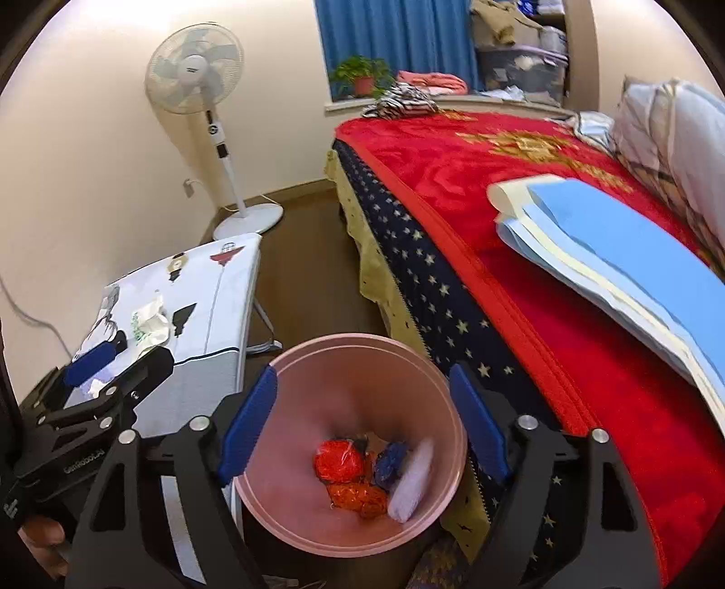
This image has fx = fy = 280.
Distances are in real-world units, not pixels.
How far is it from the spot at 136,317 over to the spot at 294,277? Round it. About 67cm, straight-line.
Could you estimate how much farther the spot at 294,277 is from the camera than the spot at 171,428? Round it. Roughly 76cm farther from the camera.
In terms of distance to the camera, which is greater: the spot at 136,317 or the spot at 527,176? The spot at 136,317 is the more distant one.
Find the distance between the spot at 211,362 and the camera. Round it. About 32cm from the camera.
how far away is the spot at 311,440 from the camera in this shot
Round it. 41cm.
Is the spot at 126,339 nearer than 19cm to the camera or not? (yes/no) No
